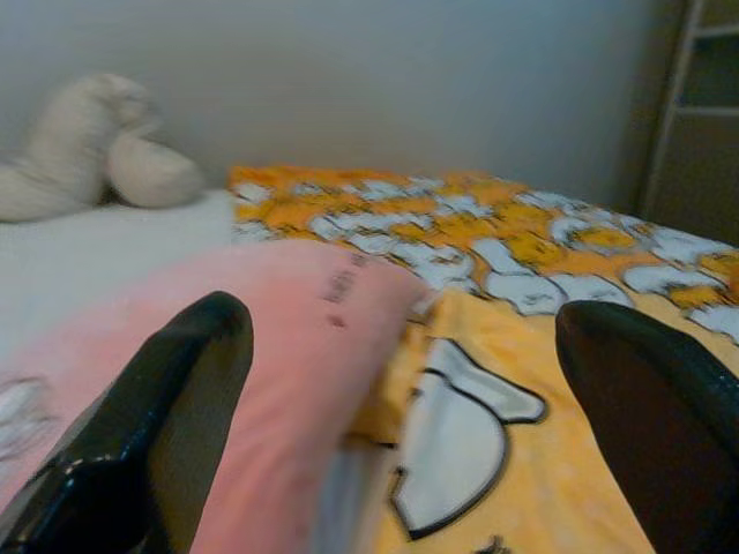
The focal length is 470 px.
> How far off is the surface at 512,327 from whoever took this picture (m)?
Roughly 0.425 m from the viewpoint.
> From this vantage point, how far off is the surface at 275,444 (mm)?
Around 238 mm.
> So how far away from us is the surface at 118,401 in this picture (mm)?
Around 64 mm.
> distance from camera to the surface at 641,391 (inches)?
About 3.0 in from the camera.
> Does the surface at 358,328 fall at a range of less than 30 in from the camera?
yes
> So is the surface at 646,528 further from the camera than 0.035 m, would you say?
yes
